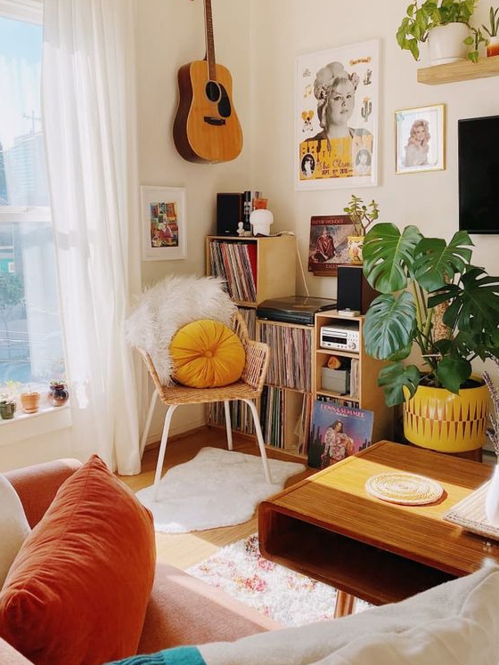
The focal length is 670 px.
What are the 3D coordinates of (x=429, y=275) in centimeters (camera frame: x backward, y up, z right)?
(-285, 24, 76)

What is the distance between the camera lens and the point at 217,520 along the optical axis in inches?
109

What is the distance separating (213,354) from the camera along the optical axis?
318 centimetres

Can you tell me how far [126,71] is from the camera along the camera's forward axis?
3.14m

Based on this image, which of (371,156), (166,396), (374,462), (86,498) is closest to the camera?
(86,498)

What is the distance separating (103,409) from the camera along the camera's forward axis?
320 cm

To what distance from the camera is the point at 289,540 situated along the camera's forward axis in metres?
1.88

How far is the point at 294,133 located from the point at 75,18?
144cm

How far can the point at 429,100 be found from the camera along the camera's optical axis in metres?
3.34

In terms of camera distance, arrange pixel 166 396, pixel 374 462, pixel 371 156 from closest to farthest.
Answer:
pixel 374 462
pixel 166 396
pixel 371 156

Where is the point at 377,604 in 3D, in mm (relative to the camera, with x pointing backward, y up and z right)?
(-1639, -645, 304)

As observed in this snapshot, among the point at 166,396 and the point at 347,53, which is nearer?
the point at 166,396

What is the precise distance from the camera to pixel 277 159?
3993 millimetres

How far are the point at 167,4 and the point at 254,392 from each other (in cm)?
209

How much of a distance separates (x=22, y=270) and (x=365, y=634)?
2.67 metres

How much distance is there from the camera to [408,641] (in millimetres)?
662

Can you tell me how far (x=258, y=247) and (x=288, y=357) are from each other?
0.61 m

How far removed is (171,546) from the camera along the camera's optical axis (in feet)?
8.48

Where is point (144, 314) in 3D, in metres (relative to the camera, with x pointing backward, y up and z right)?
(-3.10, 0.08, -0.49)

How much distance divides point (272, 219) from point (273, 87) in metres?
0.87

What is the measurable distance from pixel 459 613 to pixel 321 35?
11.7 feet

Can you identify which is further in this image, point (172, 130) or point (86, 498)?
point (172, 130)
